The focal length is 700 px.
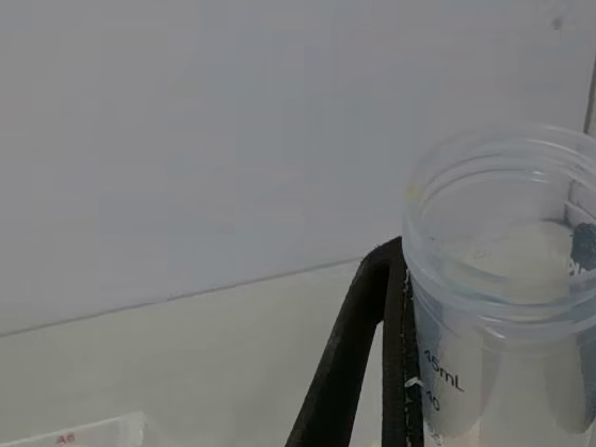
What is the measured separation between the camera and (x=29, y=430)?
0.34m

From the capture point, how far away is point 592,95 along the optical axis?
0.944 ft

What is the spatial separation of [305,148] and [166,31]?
0.237 feet

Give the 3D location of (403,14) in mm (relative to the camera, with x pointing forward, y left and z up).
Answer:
(249, -38, 73)

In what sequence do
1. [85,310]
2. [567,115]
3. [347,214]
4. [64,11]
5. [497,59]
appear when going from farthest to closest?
[85,310] > [347,214] > [567,115] > [497,59] > [64,11]

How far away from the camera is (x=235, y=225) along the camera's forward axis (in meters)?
0.33

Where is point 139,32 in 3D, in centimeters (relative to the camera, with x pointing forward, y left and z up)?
(24.8, 5.0, 6.2)

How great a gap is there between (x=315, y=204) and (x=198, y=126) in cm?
6.6

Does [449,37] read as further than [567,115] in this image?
No

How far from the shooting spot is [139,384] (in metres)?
0.34

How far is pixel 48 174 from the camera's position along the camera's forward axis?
293 millimetres

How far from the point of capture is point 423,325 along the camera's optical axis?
0.14 m

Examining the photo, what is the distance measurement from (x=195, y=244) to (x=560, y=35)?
0.18 metres

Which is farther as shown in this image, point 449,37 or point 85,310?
point 85,310

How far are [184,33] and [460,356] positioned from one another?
0.16m

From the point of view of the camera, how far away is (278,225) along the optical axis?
1.084 feet

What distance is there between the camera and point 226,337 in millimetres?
346
